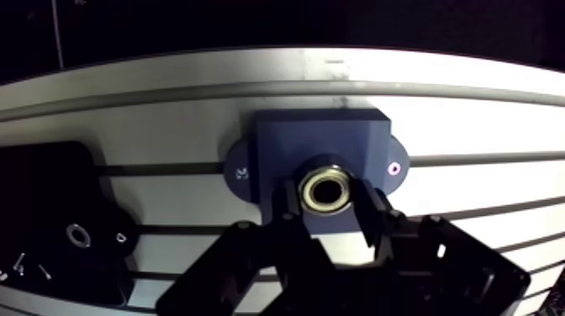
The depth of the blue housing at pixel (320,134) is 17.0cm.
Seen from the camera, the bearing at pixel (329,189) lies at a depth of 17.9cm.
The z-distance from the camera to the slotted bench at pixel (471,126) is 19.3cm.
A straight line from the slotted bench at pixel (471,126) to the point at (202,147) would be 18.4cm long.
From the viewpoint of this photo, the point at (88,302) is 24.8cm away.
